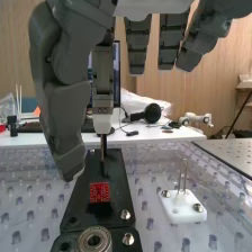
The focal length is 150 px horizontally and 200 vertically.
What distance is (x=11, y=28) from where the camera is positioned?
2.41 metres

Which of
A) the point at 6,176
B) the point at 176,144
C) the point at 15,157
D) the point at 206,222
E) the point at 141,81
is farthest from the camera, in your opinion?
the point at 141,81

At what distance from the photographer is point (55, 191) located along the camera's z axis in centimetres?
19.9

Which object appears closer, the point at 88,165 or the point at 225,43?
the point at 88,165

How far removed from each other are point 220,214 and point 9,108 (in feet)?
4.02

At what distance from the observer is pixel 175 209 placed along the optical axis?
6.15 inches

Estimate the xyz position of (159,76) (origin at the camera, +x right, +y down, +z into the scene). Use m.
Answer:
(0.527, -0.610, 2.577)

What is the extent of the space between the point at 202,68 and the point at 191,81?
0.884 ft

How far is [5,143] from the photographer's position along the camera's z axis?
640mm

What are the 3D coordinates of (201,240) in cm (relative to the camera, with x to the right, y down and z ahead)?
(6.4, 7.5, 13.2)

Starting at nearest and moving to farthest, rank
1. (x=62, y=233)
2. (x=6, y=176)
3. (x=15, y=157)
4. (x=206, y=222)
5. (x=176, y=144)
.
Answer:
(x=62, y=233), (x=206, y=222), (x=6, y=176), (x=15, y=157), (x=176, y=144)

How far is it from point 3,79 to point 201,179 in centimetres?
316.2

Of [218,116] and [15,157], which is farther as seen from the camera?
[218,116]

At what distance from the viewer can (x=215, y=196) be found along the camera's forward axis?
188 mm

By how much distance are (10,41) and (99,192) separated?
3107mm

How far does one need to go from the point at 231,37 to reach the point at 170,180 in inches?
128.14

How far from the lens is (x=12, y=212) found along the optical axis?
6.55 inches

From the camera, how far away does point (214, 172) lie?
0.795ft

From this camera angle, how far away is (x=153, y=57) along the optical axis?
8.330 feet

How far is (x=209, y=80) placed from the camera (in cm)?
272.1

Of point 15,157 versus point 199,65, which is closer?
point 15,157

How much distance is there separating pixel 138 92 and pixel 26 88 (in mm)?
1848

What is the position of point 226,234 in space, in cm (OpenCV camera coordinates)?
(8.9, 7.4, 13.7)
